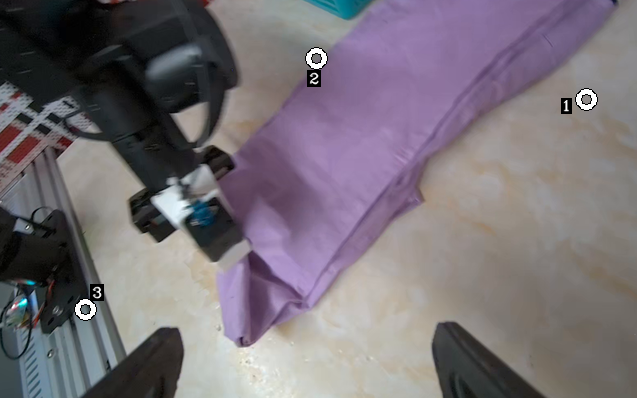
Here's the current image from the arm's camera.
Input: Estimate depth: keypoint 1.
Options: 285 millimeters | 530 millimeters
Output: 285 millimeters
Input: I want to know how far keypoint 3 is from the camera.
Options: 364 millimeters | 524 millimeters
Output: 364 millimeters
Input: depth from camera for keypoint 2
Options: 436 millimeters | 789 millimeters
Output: 436 millimeters
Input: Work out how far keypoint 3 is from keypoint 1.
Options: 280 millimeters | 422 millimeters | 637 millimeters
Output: 637 millimeters
